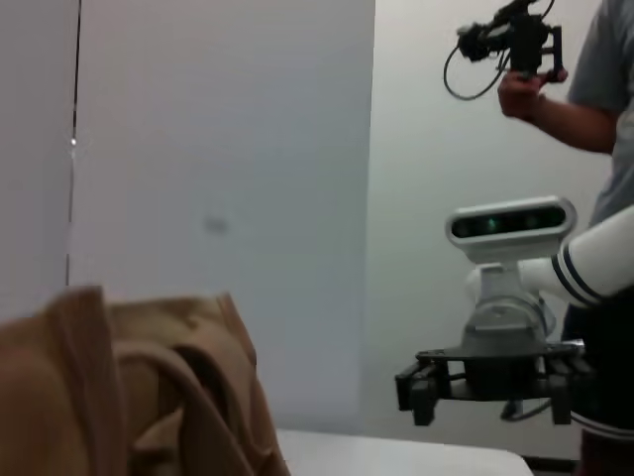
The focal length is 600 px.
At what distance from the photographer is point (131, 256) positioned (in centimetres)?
83.8

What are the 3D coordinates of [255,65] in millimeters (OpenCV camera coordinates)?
(-76, -240, 831)

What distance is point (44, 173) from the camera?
0.79m

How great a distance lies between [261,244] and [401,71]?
1.30 meters

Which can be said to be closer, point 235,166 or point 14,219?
point 14,219

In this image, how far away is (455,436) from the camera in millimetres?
2064

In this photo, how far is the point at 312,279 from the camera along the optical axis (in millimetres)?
822

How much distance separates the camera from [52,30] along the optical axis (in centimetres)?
79.0

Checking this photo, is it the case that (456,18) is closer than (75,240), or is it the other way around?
(75,240)

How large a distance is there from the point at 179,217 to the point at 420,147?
125.3 cm

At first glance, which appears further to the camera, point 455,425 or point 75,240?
point 455,425

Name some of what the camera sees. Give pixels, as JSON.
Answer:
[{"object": "person", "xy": [583, 109]}]

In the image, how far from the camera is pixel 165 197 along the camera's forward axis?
32.97 inches

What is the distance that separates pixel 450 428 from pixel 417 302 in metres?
0.48

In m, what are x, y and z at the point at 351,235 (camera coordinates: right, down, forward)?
(0.056, -0.007, 0.821)

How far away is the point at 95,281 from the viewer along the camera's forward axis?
839 millimetres

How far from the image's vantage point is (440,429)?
206.9 cm

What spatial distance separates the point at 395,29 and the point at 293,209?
1.33 m
